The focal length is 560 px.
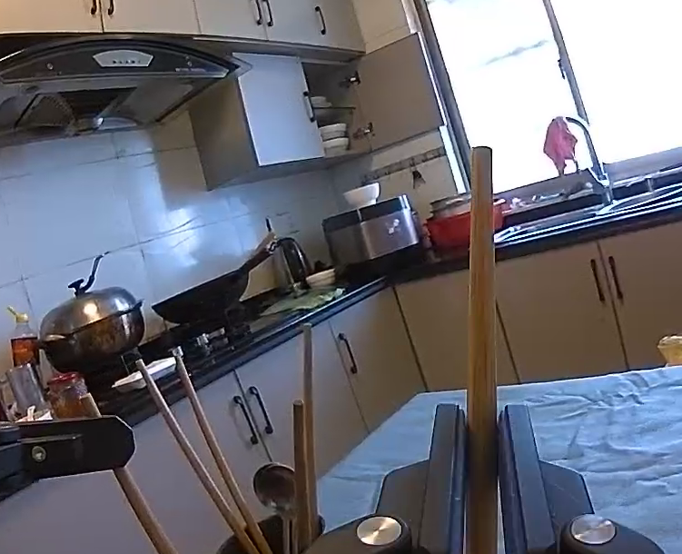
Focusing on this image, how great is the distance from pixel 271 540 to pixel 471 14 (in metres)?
2.337

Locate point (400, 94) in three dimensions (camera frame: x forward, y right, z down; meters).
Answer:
(2.323, 0.239, -0.789)

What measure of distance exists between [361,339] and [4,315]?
43.64 inches

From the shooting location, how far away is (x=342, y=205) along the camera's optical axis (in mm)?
2649

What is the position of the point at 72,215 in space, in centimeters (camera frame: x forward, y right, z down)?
(161.3, -86.3, -18.5)

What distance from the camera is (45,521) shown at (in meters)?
0.890

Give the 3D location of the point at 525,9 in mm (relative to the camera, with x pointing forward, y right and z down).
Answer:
(2042, 720, -1127)

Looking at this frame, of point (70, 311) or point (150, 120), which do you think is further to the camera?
point (150, 120)

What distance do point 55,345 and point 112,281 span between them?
0.487 meters

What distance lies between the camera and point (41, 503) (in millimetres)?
893

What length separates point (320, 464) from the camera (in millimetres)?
1497

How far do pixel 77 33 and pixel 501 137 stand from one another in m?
1.715

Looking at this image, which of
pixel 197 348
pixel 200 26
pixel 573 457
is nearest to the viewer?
pixel 573 457

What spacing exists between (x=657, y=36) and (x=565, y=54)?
380mm

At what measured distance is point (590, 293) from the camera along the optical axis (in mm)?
1518

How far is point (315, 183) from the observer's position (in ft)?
8.365

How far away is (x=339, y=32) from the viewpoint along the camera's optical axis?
7.333 ft

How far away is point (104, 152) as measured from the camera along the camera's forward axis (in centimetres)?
173.1

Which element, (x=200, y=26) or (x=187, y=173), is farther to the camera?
(x=187, y=173)

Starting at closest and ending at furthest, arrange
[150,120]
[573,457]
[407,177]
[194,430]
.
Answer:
[573,457] < [194,430] < [150,120] < [407,177]

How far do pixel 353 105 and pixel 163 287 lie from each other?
1.210 m

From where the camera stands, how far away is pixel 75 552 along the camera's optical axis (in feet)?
3.005

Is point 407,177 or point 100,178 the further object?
point 407,177
